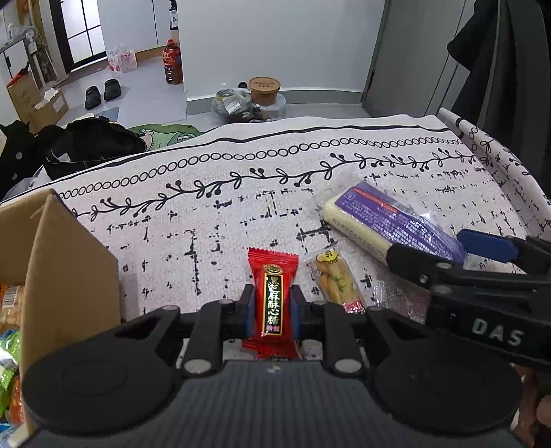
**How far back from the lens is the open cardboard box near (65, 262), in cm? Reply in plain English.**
The distance between the lens and the open cardboard box near (65, 262) is 9.0 centimetres.

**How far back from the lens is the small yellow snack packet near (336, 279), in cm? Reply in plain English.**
The distance between the lens and the small yellow snack packet near (336, 279) is 14.7 centimetres.

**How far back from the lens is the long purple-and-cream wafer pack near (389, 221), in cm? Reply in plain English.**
The distance between the lens and the long purple-and-cream wafer pack near (389, 221) is 15.5 centimetres.

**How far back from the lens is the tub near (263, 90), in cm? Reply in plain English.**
The distance between the lens and the tub near (263, 90) is 90.1 centimetres.

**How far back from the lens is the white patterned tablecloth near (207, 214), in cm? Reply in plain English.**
The distance between the lens and the white patterned tablecloth near (207, 214) is 19.0 centimetres.

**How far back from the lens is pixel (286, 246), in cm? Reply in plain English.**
The distance between the lens and pixel (286, 246) is 17.5 centimetres.

